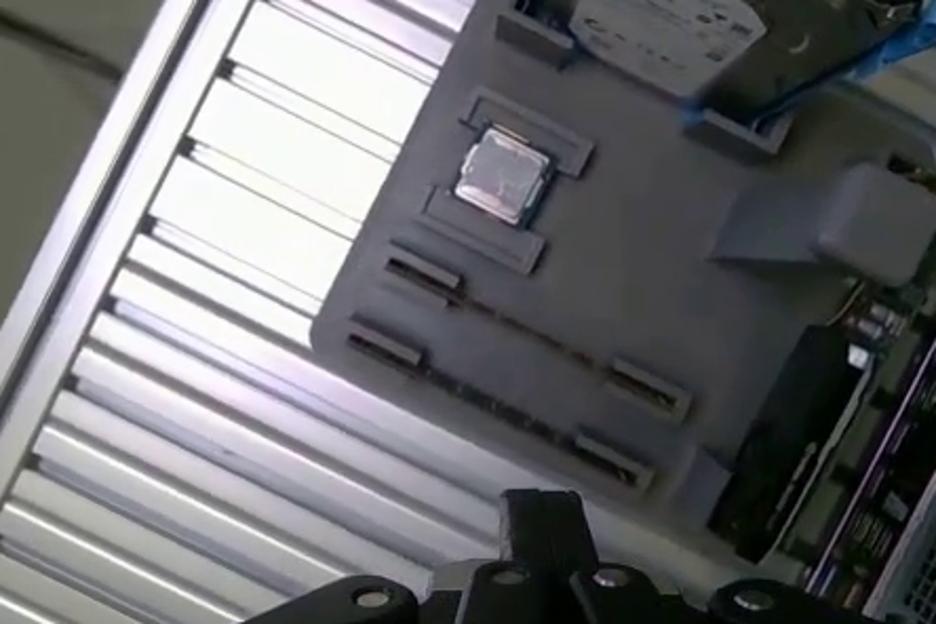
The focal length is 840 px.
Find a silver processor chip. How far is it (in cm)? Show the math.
Pixel: (507, 176)
Endpoints: (467, 158), (541, 195)
Size in pixels = √((541 - 467)² + (195 - 158)²) = 83 px
Actual size ≈ 3.5 cm
Distance from the camera = focal length · actual size / size in pixels = 840 · 3.5 / 83 = 35.4 cm
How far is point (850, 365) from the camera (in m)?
0.30
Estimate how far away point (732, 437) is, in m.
0.37
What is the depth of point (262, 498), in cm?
37.5
